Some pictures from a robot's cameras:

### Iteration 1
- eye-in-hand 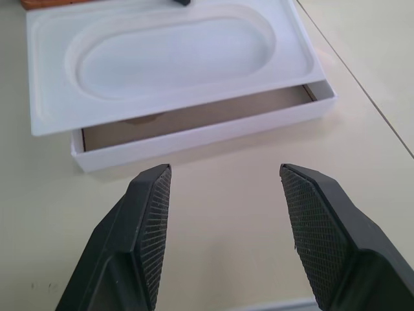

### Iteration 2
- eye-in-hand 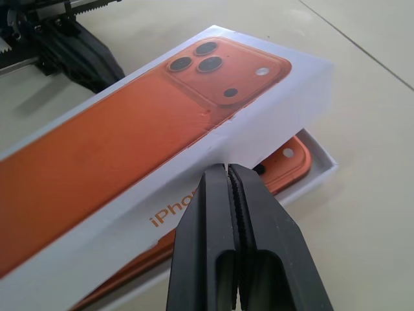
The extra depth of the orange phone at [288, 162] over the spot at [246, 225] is 6.8 centimetres.
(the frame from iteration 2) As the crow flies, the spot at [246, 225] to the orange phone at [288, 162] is 7.6 centimetres.
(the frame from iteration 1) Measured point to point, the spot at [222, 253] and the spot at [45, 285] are 8.9 centimetres apart.
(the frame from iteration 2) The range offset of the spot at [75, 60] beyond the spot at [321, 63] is 4.4 centimetres.
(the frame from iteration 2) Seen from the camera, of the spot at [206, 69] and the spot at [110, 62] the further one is the spot at [110, 62].
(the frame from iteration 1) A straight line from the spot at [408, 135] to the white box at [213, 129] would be 15.6 centimetres long.
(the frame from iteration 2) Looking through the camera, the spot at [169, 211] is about 9.8 centimetres away.
